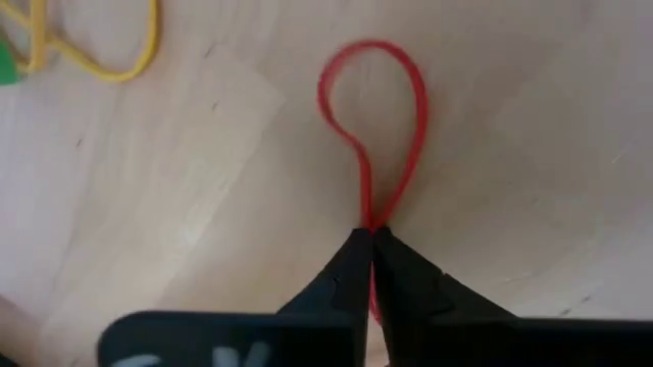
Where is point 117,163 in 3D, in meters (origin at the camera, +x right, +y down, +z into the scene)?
(-0.075, -0.008, 0.117)

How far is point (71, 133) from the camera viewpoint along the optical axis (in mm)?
116

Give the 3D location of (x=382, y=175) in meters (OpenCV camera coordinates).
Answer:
(0.015, -0.003, 0.096)

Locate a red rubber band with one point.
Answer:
(378, 122)

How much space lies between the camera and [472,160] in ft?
0.29

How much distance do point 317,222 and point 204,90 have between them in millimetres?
53

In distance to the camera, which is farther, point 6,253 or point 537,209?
point 6,253

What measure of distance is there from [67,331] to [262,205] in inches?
5.79

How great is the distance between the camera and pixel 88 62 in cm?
10.2

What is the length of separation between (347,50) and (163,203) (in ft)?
0.28

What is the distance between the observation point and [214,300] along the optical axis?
13.4cm

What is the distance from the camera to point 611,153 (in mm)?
80

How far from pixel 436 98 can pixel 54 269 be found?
0.18m

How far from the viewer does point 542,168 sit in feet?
0.28

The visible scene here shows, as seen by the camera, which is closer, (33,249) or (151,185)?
(151,185)

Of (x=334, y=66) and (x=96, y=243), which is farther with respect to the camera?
(x=96, y=243)

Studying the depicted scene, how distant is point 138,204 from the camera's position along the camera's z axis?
0.402 feet

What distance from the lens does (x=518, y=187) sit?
8.8cm
